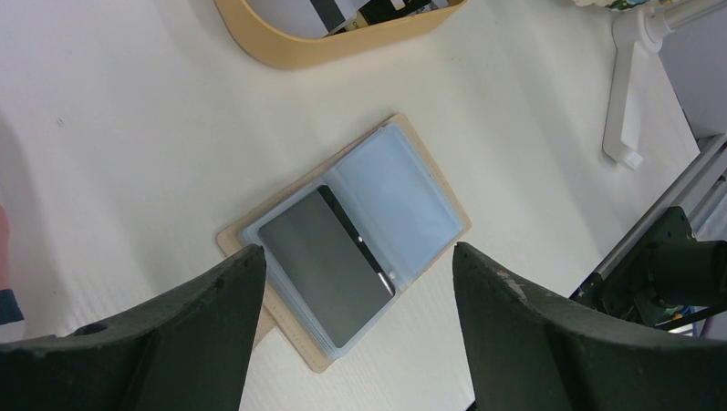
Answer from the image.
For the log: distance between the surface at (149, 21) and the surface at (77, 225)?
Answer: about 0.122 meters
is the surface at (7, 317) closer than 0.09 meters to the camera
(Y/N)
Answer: N
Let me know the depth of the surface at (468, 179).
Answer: about 0.319 meters
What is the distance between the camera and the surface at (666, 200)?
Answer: about 0.458 meters
